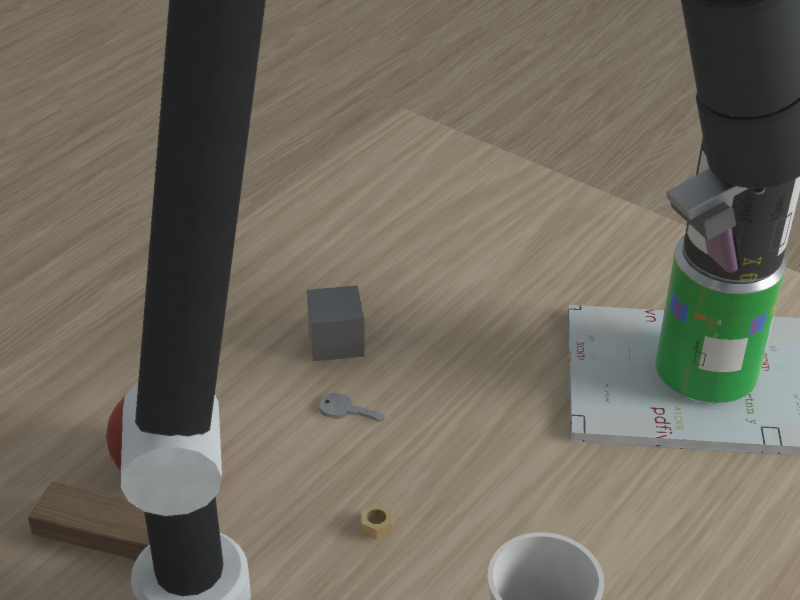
Q: Checking: how far is the cube at 336,323 from my camera right now, in centimetres?
A: approximately 98.8 cm
Q: What is the depth value of the can at 714,332, in centimetres?
A: approximately 91.8 cm
Q: Say whether the block at 90,520 sits closer to the lens than the spot at pixel 190,111 does.
A: no
Q: What's farther from the viewpoint: the nut at 376,515 or the spot at pixel 200,165?
A: the nut at 376,515
Q: Say whether the spot at pixel 163,588 is located less than 37 cm from the camera that shot this.
A: no
